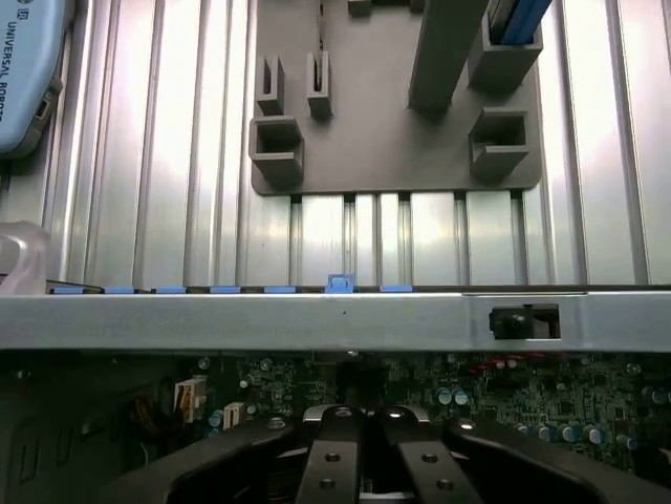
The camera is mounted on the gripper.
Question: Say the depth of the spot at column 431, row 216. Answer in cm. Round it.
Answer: The spot at column 431, row 216 is at a depth of 30 cm.

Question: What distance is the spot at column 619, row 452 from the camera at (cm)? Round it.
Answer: The camera's distance to the spot at column 619, row 452 comes out to 24 cm.

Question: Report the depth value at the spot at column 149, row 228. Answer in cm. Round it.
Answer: From where the picture was taken, the spot at column 149, row 228 is about 32 cm away.

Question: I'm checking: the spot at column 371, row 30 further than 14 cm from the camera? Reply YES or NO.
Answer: YES.

